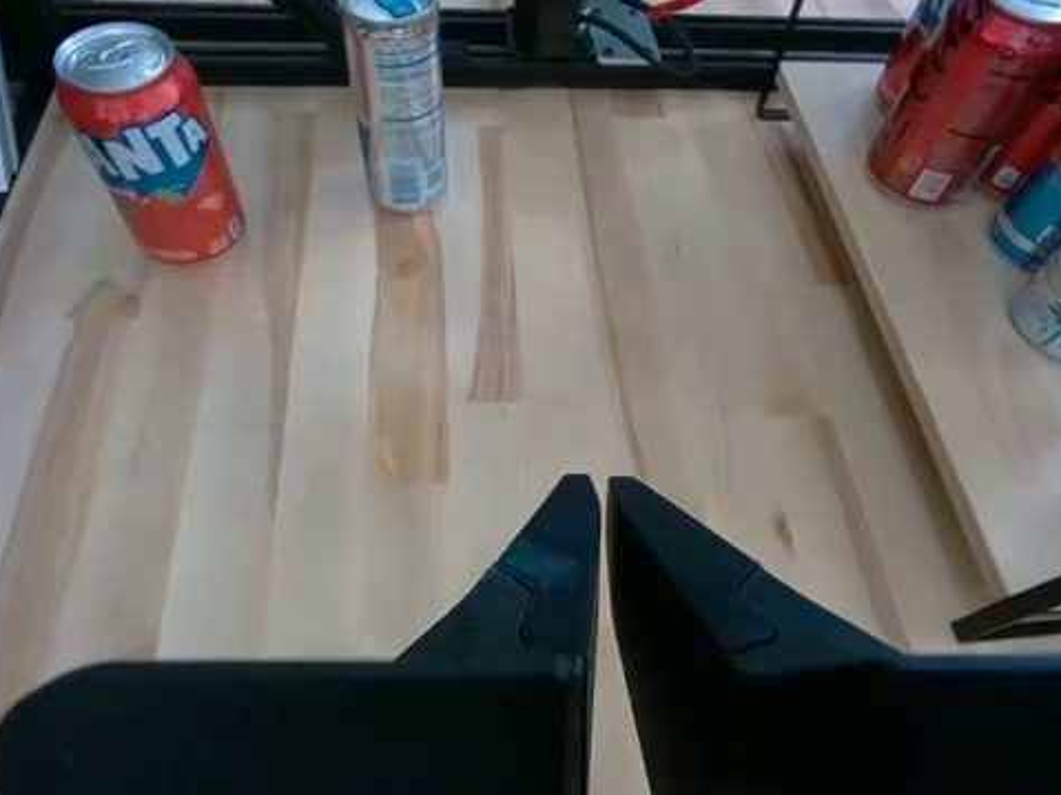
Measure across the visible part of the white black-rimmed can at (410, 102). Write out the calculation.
Real span ~ 4.8 cm
Endpoints: (357, 106), (441, 101)
Apparent span = sqrt((441 - 357)**2 + (106 - 101)**2) = 84 px
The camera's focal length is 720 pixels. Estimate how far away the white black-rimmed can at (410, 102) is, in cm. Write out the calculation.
Depth = focal length * real span / apparent span = 720 * 4.8 / 84 = 41.1 cm
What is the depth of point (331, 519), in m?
0.359
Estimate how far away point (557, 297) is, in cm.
44.6
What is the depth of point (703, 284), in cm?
46.1
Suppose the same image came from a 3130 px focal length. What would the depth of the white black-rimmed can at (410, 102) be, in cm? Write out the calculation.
Depth = focal length * real span / apparent span = 3130 * 4.8 / 84 = 178.9 cm
